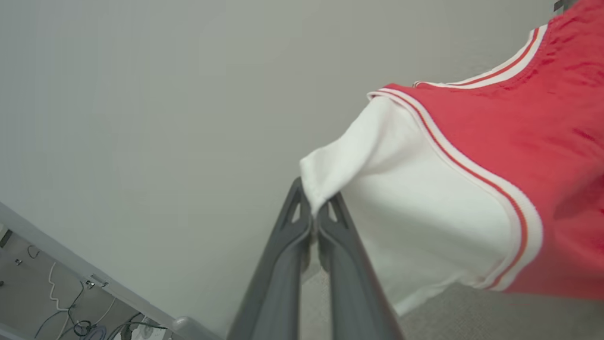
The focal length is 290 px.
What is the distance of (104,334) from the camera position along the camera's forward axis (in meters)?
1.04

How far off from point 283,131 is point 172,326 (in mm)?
500

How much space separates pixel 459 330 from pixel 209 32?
494mm

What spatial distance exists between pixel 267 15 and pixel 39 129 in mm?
364

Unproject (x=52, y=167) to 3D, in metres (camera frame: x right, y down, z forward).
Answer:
(-0.365, -0.004, 0.412)

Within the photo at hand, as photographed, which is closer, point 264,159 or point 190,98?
point 190,98

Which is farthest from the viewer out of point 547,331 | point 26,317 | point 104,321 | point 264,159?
point 26,317

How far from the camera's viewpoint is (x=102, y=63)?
38.3cm

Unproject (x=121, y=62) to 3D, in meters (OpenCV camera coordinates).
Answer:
(-0.249, -0.149, 0.391)

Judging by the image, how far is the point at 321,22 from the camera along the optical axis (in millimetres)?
480

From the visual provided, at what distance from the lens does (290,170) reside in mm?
579

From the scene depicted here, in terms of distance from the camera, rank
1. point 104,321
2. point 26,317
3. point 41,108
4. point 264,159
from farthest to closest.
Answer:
point 26,317
point 104,321
point 264,159
point 41,108

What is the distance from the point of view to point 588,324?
26.1 cm

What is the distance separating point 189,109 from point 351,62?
0.978 ft

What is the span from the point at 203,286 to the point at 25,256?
85.41 inches

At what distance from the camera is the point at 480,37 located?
63.9 centimetres

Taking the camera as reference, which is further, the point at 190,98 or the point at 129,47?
the point at 190,98

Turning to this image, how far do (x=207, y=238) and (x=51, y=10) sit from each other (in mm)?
424

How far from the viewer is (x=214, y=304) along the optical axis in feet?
2.16

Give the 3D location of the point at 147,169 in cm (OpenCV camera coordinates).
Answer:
(-25.1, -0.1, 46.9)

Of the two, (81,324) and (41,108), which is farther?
(81,324)

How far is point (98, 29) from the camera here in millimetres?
365

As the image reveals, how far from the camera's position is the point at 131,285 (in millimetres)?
552
